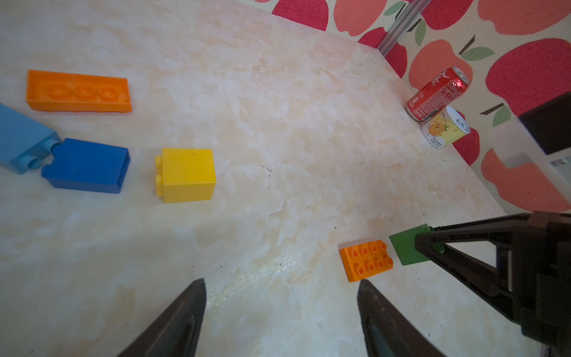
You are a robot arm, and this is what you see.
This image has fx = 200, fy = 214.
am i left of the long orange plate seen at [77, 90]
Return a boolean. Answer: False
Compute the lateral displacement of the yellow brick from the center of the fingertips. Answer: Left by 75 millimeters.
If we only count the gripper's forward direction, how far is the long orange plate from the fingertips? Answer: 120 millimeters.
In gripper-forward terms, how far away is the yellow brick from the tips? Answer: 78 millimeters.
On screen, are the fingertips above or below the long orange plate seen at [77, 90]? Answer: Below.
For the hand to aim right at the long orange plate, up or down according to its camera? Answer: Up.
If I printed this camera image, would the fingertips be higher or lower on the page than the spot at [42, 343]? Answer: Higher.
